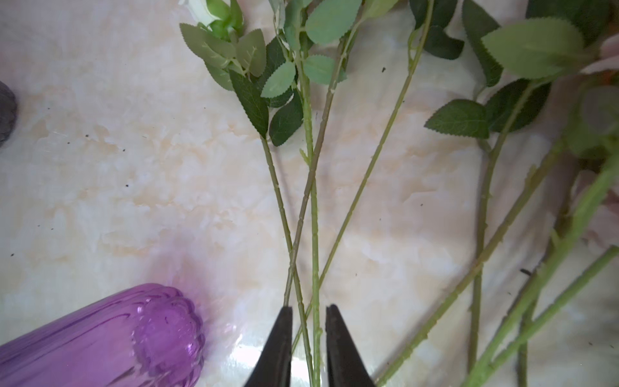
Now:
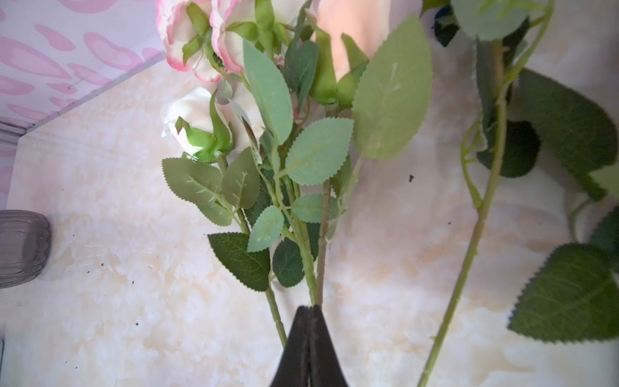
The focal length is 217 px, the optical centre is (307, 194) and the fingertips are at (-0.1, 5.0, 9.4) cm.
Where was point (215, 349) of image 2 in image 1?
[208, 198]
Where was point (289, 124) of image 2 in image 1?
out of view
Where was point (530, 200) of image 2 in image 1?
[454, 87]
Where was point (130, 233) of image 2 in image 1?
[122, 107]
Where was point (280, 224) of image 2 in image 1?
[291, 78]
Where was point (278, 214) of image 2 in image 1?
[291, 69]
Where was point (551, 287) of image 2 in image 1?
[451, 111]
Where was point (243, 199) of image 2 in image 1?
[252, 68]
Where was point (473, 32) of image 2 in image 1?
out of view
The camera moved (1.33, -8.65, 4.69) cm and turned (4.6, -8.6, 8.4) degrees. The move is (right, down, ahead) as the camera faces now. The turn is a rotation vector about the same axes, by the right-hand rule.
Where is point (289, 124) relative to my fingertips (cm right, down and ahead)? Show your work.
In image 1: out of view, so can't triangulate
Estimated depth ≈ 11.4 cm
Right of the camera ≈ -1.0 cm
Down from the camera ≈ -3.5 cm
Offset = (right, down, depth) - fingertips = (-1.0, -3.5, 11.4) - (-0.1, 5.0, 9.4) = (-0.9, -8.5, 2.0) cm
Between the fingers? no
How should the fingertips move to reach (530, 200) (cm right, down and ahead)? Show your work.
In image 1: (454, 87)
Lens distortion: small
With the camera's turn undone = (454, 87) rotated by (-4.6, 8.6, -8.4) degrees = (481, 73)
Disparity in y = 73 - 200 = -127 px
Pixels from centre = 73 - 194 = -121 px
Depth = (focal length × move down - pixels from centre × move ahead) / disparity = (217 × (-8.65) - (-121) × 4.69) / (-127) = (-1877.05 - (-567.49)) / (-127) = -1309.56 / (-127) = 10.3 cm
Right of the camera = (x - centre x) × depth / focal length = (530 - 307) × 10.3 / 217 = 10.6 cm
Down from the camera = (y - centre y) × depth / focal length = (200 - 194) × 10.3 / 217 = 0.3 cm
Offset = (right, down, depth) - fingertips = (10.6, 0.3, 10.3) - (-0.1, 5.0, 9.4) = (10.7, -4.7, 0.9) cm
Between the fingers? no
